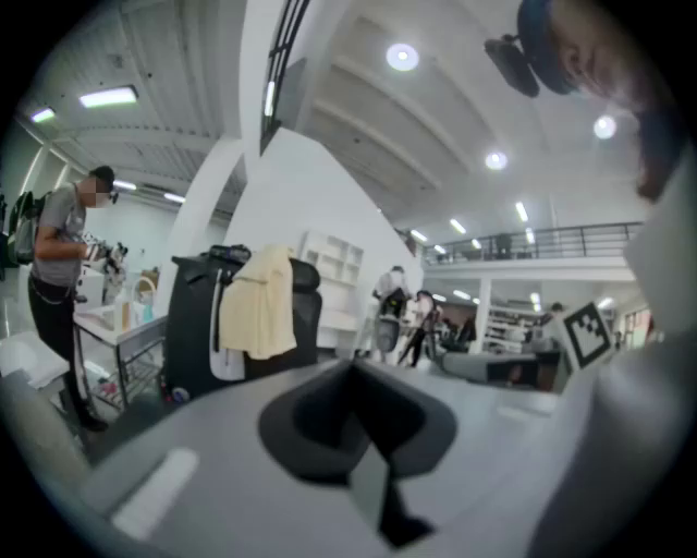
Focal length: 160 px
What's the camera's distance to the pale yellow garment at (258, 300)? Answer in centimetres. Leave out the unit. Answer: 58.2
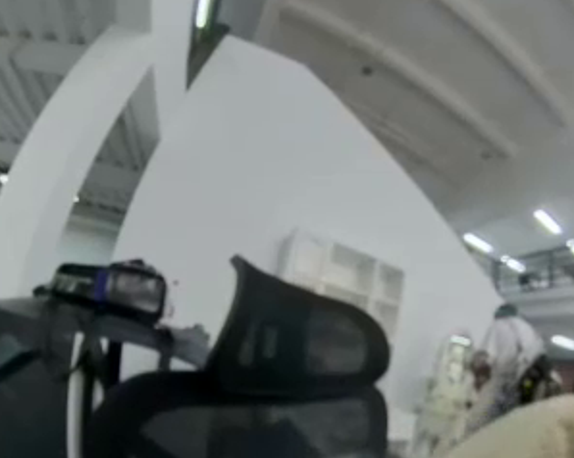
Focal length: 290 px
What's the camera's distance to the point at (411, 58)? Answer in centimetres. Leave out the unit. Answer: 461.3
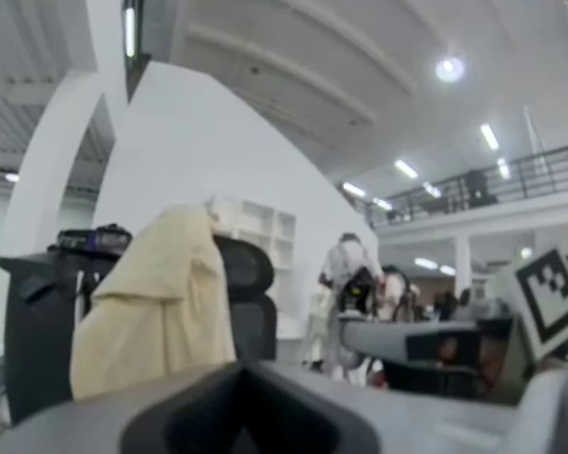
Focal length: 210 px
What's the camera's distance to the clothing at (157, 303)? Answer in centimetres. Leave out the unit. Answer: 26.4
